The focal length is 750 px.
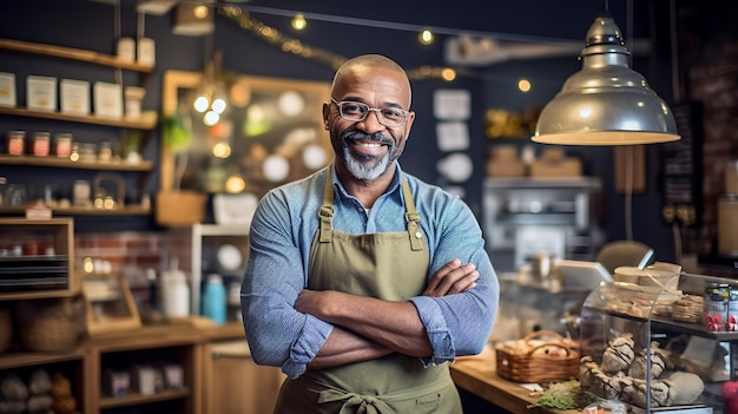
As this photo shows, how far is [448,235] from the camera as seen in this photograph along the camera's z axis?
7.80 feet

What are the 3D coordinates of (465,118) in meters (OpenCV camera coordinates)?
(0.86, -0.79, 6.72)

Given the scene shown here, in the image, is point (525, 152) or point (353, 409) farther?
point (525, 152)

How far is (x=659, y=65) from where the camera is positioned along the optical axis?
484 cm

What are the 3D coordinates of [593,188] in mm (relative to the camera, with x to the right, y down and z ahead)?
(2325, -195, 7781)

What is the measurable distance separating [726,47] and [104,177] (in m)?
3.88

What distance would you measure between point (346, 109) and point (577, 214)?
585 cm

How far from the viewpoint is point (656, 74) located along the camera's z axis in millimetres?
4863

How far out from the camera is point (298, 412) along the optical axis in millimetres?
2340

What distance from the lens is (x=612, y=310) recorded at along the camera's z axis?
265 centimetres

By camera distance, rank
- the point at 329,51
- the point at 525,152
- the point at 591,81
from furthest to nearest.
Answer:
the point at 525,152, the point at 329,51, the point at 591,81

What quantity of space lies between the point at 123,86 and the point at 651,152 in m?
3.56

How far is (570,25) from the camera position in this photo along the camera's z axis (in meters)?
4.63

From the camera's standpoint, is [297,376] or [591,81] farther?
[591,81]

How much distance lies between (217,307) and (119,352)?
66 cm

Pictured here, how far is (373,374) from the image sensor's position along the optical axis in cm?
225

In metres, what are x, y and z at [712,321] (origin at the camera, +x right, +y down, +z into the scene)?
(1.07, 0.35, 2.33)

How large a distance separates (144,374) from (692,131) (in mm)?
3574

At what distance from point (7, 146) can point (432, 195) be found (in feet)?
10.2

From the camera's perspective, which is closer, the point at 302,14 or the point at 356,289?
the point at 356,289

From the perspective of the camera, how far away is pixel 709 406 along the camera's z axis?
7.79 ft

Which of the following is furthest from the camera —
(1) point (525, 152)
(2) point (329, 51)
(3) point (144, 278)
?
(1) point (525, 152)

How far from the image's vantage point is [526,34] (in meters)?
4.57
